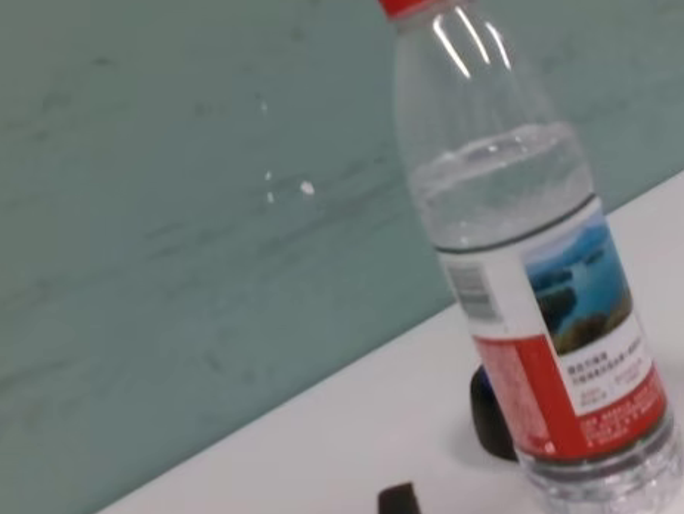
What is the depth value of pixel (662, 296)?
(A) 82.3 cm
(B) 52.9 cm

(B) 52.9 cm

What's the camera depth reading for pixel (641, 231)?
(A) 64.8 cm
(B) 37.5 cm

(A) 64.8 cm

How far is pixel (290, 361) from where the picture was taken?
(A) 85.9 cm
(B) 60.1 cm

(B) 60.1 cm

Tell me the distance from the camera to pixel (353, 412).
(A) 54.2 cm
(B) 77.3 cm
(C) 38.0 cm

(A) 54.2 cm

